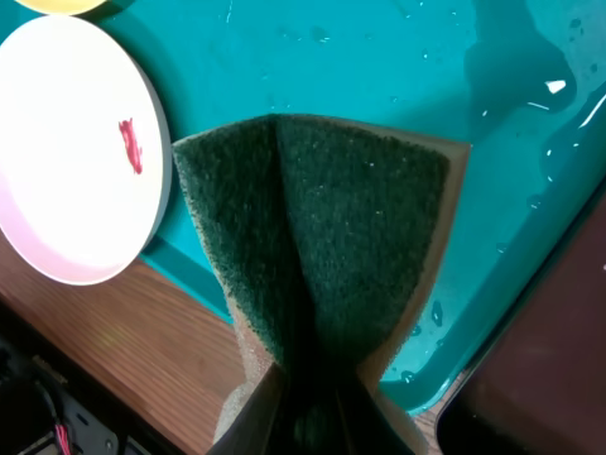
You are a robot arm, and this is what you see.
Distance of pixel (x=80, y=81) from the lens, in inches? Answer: Around 11.7 in.
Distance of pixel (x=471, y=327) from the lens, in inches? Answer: Around 8.3 in.
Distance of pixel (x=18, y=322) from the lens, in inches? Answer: Around 16.9 in.
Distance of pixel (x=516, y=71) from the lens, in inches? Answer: Around 7.1 in.
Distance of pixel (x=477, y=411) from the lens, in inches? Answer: Around 8.8 in.
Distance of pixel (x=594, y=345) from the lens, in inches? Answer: Around 7.5 in.
